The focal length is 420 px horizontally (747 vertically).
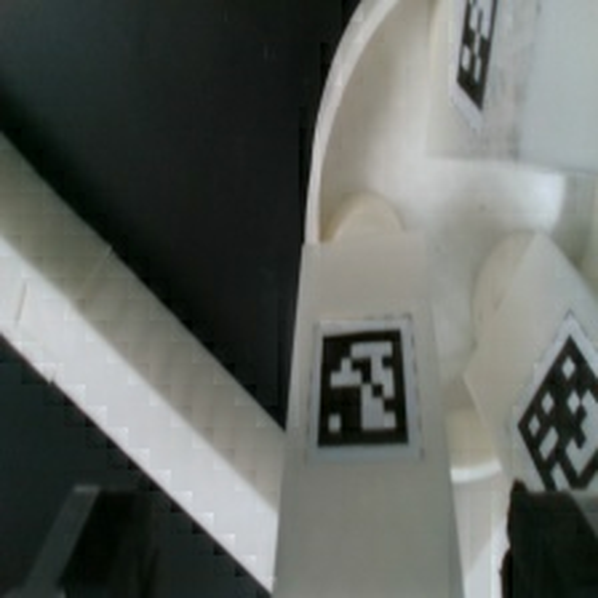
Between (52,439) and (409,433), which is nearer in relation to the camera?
(409,433)

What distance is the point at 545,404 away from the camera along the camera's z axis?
0.113 metres

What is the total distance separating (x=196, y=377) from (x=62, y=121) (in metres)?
0.074

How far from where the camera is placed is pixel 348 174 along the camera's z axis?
147 millimetres

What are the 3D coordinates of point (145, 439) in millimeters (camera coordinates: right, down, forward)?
(-58, 30, 154)

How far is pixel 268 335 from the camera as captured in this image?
0.177 meters

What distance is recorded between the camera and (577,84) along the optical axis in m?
0.061

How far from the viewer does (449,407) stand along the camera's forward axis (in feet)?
0.537

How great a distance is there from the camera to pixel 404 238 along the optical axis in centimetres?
12.0

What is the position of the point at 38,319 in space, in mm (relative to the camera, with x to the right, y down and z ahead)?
(-91, 5, 145)

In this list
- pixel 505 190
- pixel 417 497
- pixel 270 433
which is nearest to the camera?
pixel 417 497

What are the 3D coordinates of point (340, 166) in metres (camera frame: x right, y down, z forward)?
(0.013, -0.025, 0.146)

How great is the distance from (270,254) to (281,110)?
0.033 metres

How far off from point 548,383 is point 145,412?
0.129m

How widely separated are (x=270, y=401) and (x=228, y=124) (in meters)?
0.069

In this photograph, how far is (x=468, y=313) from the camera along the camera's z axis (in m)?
0.157

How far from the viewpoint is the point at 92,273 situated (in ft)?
0.519

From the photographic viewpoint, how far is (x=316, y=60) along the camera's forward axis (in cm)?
15.0

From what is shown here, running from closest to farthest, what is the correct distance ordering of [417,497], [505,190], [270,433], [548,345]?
[417,497], [548,345], [505,190], [270,433]

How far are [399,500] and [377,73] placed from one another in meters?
0.084

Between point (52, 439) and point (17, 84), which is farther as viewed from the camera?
point (52, 439)

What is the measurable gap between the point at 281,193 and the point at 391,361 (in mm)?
76

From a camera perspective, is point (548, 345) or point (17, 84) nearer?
point (548, 345)
